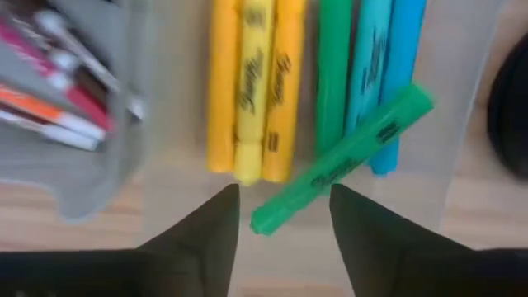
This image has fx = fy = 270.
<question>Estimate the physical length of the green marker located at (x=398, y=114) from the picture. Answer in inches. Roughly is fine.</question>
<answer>4 in</answer>
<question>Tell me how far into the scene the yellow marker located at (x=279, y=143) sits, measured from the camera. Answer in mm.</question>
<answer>155 mm</answer>
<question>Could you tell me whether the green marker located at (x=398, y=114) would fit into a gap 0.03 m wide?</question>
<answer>yes</answer>
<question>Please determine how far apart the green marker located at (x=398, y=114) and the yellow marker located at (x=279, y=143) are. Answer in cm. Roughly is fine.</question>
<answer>7 cm</answer>
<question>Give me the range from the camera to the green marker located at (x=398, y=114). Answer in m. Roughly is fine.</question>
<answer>0.14 m</answer>
